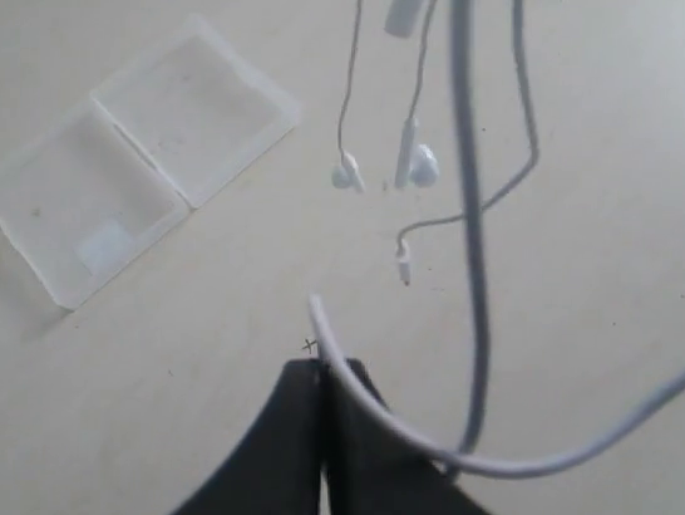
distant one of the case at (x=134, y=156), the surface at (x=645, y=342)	case at (x=134, y=156)
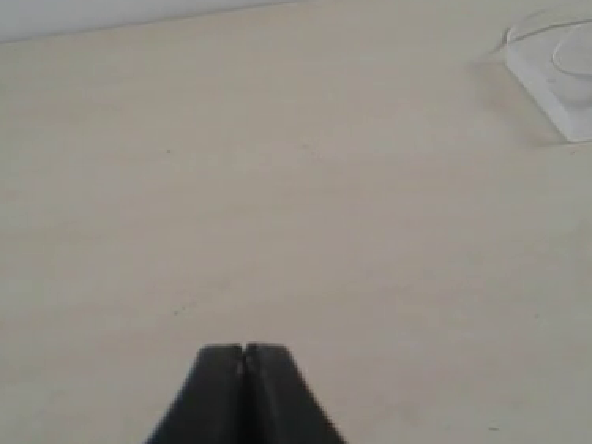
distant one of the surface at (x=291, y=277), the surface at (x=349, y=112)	surface at (x=349, y=112)
